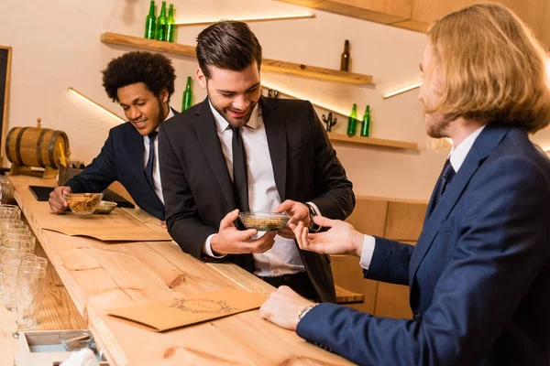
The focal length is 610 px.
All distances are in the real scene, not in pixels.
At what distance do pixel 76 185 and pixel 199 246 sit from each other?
144 cm

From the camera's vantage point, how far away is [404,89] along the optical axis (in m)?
5.66

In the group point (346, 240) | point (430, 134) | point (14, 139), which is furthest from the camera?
point (14, 139)

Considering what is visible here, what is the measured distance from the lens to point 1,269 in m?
1.86

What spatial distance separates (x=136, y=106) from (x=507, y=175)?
244cm

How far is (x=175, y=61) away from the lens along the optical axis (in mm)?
4727

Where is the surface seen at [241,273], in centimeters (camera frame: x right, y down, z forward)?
(-11, 30, 202)

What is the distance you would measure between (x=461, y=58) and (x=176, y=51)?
3557 mm

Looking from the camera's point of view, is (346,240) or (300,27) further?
(300,27)

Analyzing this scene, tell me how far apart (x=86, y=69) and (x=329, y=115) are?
2.05m

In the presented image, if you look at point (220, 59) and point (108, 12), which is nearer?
point (220, 59)

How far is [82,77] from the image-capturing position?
447 centimetres

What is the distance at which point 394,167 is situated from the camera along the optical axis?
5.74 meters

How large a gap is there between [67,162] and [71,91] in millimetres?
663

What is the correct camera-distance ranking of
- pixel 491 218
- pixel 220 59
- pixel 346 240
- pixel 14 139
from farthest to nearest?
pixel 14 139, pixel 220 59, pixel 346 240, pixel 491 218

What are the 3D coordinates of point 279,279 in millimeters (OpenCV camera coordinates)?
(16, 373, 2354)

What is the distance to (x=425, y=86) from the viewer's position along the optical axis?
1.46 metres

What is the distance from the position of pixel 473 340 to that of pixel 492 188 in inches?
11.8

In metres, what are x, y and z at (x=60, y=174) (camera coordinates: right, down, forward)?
(-1.37, -0.06, 3.87)

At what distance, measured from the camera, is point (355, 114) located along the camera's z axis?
5418mm

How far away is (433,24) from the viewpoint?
147 centimetres

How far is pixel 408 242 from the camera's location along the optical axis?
5457mm

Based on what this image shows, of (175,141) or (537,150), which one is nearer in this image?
(537,150)
